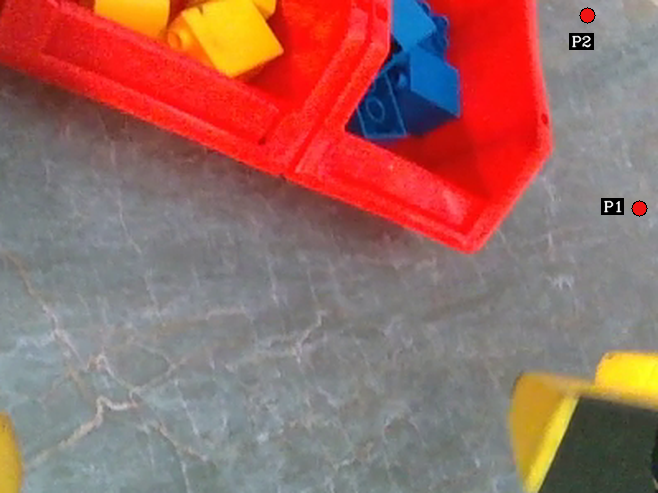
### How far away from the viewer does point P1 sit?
21.3in, roughly.

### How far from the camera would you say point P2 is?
Maybe 23.3in.

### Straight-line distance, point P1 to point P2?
Close to 7.5in.

